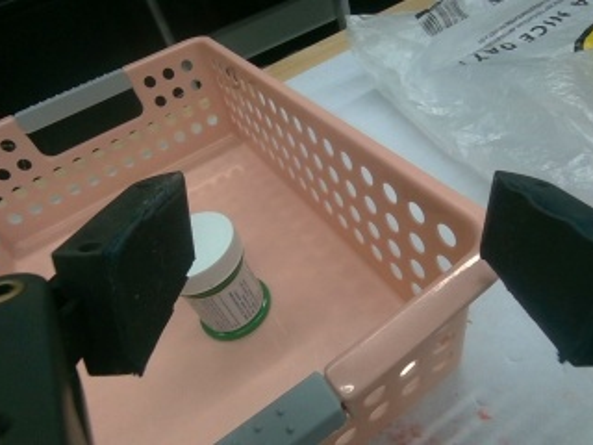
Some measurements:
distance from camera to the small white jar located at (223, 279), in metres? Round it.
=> 0.18 metres
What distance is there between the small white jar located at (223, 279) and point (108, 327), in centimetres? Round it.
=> 10 centimetres
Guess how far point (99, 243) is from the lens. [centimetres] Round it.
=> 7 centimetres
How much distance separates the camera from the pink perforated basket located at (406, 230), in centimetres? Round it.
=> 16 centimetres
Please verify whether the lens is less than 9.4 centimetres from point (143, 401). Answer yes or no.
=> no
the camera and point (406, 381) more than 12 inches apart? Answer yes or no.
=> no
